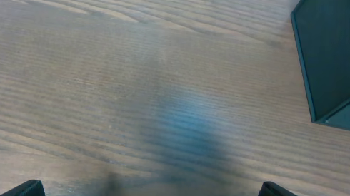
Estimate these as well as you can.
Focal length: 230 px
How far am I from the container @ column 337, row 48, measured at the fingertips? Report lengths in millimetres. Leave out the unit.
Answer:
236
